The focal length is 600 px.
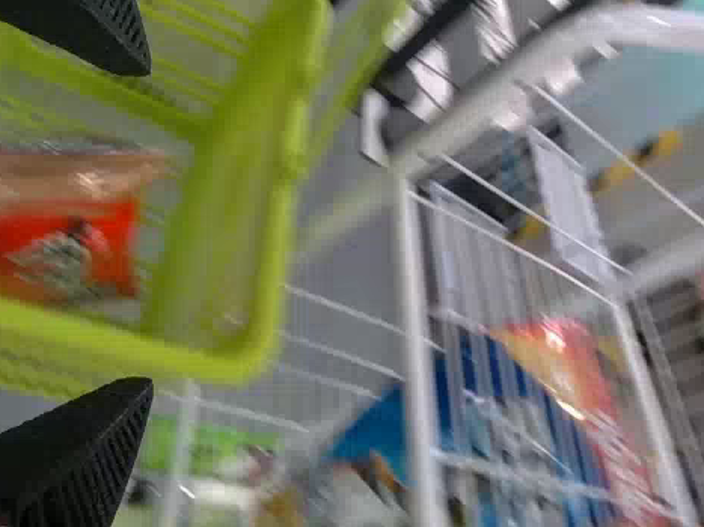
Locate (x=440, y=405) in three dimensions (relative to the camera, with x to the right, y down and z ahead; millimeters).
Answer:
(66, 104, 441)

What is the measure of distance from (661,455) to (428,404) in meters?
0.25

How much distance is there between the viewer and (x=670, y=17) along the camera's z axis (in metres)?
0.29

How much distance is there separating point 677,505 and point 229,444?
1.673 feet

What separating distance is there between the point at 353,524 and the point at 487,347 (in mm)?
160

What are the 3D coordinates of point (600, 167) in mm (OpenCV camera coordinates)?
(869, -335, 2010)

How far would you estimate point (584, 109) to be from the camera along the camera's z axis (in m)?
2.16

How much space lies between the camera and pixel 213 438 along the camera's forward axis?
2.426 ft

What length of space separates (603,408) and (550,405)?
5.1cm

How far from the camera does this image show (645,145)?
6.146ft

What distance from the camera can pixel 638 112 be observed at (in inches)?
75.89

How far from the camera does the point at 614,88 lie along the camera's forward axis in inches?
80.95

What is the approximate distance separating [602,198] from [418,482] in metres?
1.90

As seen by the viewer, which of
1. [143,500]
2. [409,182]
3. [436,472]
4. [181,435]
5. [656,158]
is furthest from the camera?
[656,158]

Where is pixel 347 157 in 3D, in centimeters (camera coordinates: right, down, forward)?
(-1.4, -36.1, 199.6)

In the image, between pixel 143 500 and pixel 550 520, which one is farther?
pixel 143 500

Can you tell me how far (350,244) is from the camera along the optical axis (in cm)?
180.1

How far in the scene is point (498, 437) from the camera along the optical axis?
40.8 cm

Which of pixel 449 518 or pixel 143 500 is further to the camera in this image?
pixel 143 500

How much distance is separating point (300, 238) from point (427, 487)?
0.23m

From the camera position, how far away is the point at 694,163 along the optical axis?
5.604 ft

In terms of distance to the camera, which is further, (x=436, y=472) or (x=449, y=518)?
(x=449, y=518)

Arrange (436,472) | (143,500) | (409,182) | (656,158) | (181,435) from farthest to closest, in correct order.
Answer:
(656,158)
(143,500)
(181,435)
(409,182)
(436,472)
